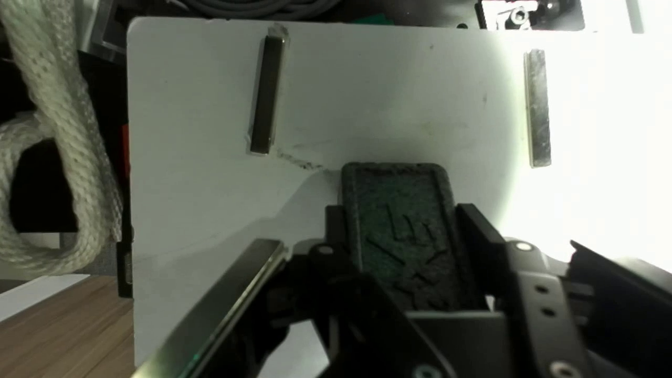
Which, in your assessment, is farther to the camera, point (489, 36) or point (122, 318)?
point (122, 318)

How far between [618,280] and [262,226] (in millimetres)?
157

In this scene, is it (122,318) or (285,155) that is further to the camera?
(122,318)

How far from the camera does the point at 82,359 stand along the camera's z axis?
2.298 ft

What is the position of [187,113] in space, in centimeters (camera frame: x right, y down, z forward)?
(-7.8, -4.0, 20.5)

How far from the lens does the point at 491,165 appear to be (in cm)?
19.7

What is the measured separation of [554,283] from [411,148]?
11.0 centimetres

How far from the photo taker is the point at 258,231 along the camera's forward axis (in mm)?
211

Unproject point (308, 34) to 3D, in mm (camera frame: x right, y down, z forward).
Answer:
(-14, -77, 193)

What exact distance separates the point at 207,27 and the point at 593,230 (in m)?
0.223

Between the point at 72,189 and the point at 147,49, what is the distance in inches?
3.82

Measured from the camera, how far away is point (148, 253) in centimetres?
21.8

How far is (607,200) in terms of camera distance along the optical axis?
0.196m

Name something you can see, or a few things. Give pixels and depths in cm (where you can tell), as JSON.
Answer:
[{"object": "pale rope", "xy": [63, 115]}, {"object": "white panel", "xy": [194, 104], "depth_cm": 20.4}]

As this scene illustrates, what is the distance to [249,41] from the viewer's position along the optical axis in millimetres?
196

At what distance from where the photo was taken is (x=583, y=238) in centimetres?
19.8

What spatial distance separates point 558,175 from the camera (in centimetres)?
19.5
